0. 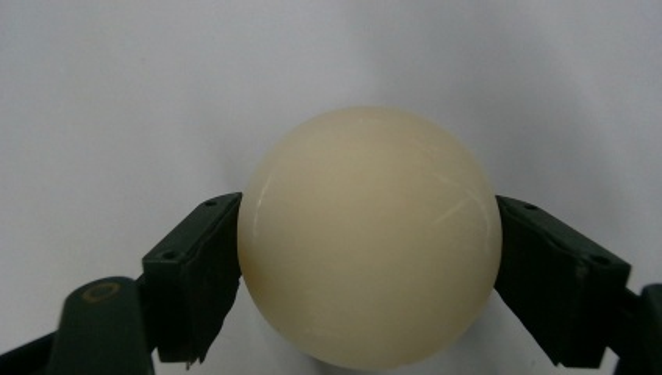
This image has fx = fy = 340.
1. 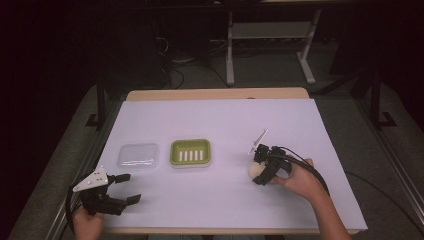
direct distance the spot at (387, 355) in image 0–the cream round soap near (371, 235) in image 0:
1.1 inches
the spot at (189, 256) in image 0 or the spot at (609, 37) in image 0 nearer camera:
the spot at (189, 256) in image 0
